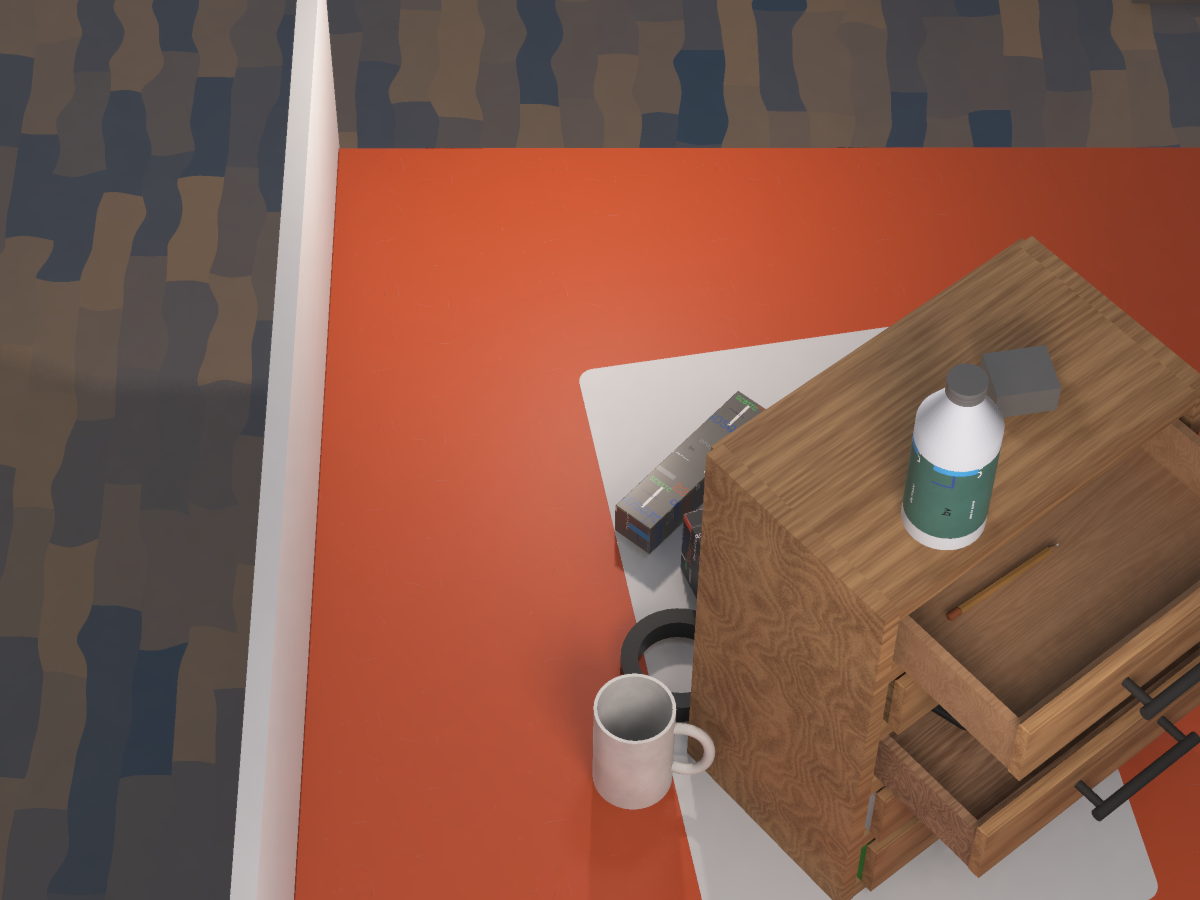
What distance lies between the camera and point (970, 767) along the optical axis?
2.364 meters

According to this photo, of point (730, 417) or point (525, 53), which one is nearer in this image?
point (730, 417)

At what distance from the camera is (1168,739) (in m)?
2.604

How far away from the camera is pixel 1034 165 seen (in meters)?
3.028

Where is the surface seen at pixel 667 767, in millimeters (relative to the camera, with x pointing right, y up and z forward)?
(59, -278, 2528)

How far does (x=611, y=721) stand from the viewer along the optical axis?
8.379 feet

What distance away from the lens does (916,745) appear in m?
2.376

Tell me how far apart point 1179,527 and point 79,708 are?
1488 millimetres

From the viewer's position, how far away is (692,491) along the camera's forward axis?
2719 mm

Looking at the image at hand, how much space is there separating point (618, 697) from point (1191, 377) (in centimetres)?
58.1

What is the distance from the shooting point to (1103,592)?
7.423 ft

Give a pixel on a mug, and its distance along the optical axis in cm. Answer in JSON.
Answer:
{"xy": [646, 758], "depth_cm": 248.8}

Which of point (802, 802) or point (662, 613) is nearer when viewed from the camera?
point (802, 802)

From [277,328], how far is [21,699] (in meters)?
0.969

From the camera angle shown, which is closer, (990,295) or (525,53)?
(990,295)

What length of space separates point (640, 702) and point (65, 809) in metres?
0.962

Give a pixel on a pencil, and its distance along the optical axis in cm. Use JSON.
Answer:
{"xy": [1000, 583], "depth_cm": 225.9}

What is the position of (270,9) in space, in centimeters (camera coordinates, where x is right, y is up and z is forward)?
(-45.7, 61.1, 401.2)

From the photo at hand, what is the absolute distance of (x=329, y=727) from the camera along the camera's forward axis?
2.603 metres
